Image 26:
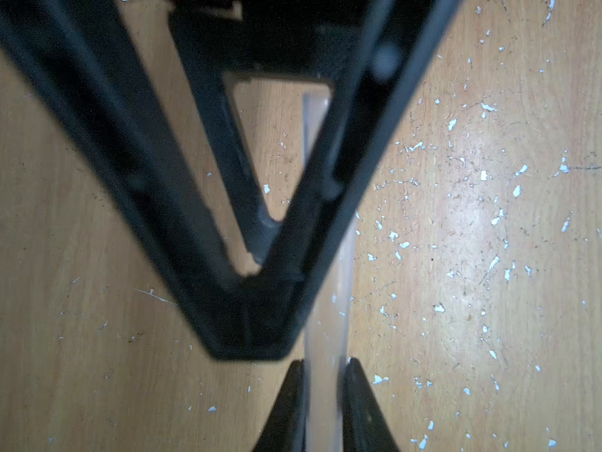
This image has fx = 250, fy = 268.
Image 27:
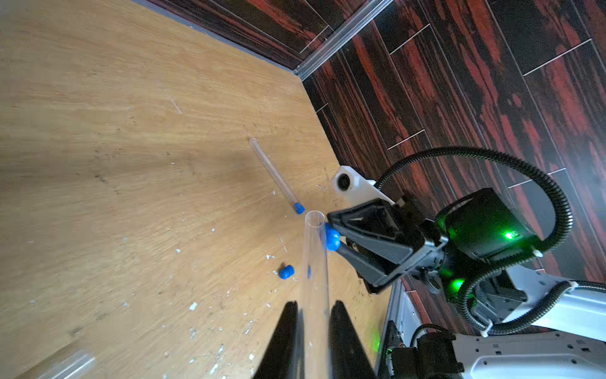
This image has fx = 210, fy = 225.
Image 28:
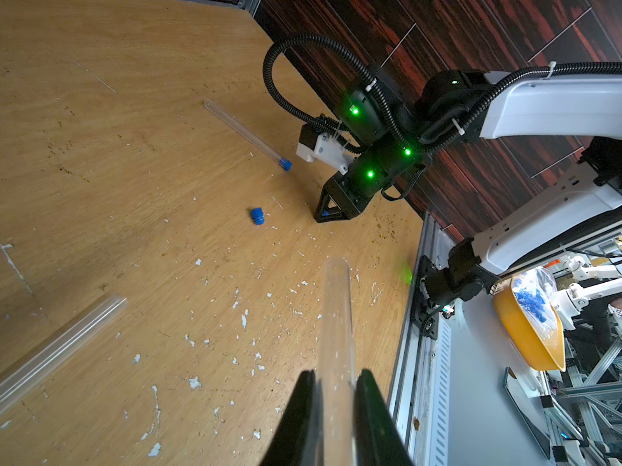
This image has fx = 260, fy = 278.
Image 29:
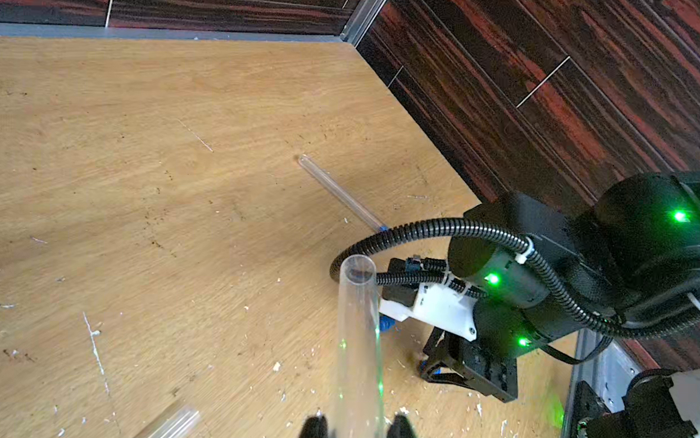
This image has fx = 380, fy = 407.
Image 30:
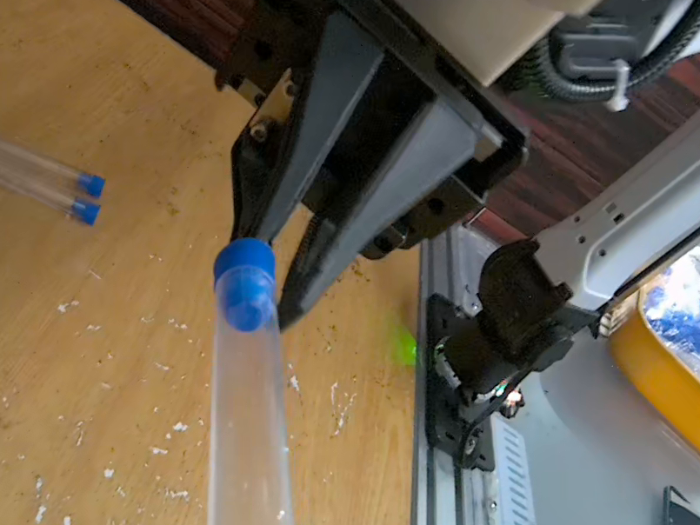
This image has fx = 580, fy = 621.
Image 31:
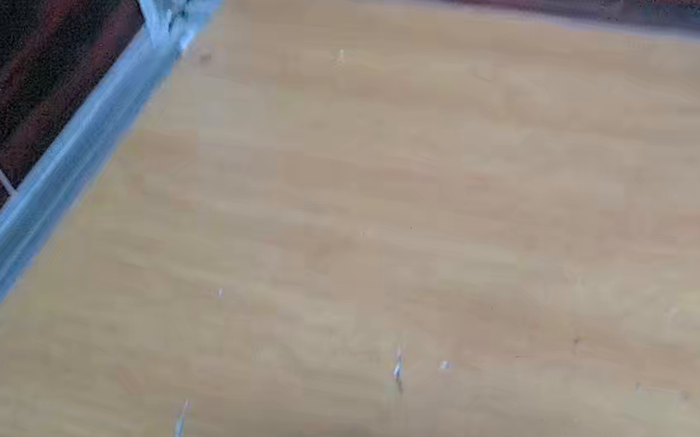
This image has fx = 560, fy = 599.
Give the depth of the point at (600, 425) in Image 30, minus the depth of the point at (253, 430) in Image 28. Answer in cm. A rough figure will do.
49cm
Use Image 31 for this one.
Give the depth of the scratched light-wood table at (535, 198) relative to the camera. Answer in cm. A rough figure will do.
About 28cm
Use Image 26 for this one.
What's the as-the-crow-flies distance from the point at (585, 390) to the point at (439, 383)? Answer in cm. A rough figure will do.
About 11cm
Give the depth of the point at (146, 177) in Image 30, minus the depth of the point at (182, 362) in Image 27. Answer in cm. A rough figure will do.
32cm
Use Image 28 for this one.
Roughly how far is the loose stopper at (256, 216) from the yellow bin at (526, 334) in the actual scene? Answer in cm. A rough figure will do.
About 78cm
